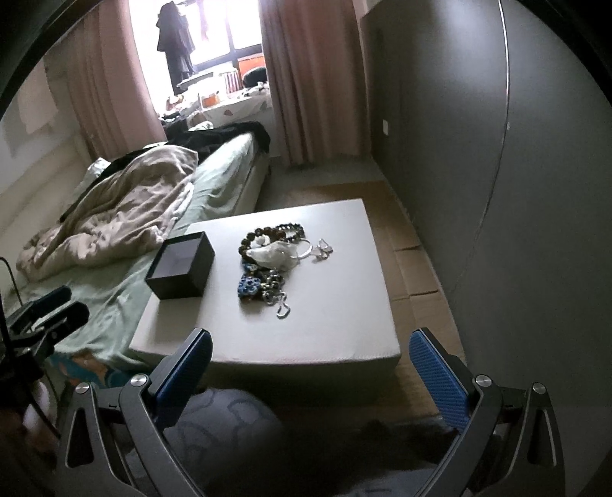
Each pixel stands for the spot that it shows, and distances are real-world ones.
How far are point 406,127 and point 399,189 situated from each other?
0.392m

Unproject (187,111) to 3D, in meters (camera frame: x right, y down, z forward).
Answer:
(-1.233, -1.539, 1.792)

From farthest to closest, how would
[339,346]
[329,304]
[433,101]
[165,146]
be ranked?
1. [165,146]
2. [433,101]
3. [329,304]
4. [339,346]

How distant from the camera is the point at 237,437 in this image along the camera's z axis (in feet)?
0.639

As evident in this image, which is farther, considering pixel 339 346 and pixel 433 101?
pixel 433 101

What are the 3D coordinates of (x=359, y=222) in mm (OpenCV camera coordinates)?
(99, -80, 452)

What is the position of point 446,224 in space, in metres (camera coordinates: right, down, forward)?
(0.490, -0.139, 0.730)

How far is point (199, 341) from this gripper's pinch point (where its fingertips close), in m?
0.062

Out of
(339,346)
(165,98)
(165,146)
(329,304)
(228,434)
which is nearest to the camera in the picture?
(228,434)

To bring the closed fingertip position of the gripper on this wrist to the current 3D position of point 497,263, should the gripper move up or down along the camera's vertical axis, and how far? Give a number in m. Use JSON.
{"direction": "up", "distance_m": 0.035}

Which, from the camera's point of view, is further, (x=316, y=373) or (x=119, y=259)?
(x=119, y=259)

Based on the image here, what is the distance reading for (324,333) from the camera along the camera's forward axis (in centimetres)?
30.1

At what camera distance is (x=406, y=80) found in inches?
29.42

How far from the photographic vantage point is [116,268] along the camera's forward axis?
484mm

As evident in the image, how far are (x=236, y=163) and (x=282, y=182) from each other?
67.0 cm

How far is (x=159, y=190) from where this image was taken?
0.658 m

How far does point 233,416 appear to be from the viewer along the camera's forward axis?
21.5 centimetres

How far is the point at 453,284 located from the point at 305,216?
0.585 m

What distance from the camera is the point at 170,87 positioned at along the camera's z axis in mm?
1825

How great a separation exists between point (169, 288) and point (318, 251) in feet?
0.899

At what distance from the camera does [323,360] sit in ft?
0.890

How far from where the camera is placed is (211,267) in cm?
43.2

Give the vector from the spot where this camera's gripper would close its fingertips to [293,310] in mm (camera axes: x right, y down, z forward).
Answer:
(-24, 32, 208)

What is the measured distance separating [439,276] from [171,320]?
895 millimetres

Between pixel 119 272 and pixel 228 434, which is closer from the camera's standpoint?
pixel 228 434

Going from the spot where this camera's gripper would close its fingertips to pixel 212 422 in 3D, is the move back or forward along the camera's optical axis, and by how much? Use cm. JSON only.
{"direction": "forward", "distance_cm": 7.0}

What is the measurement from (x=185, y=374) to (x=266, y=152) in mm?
1671
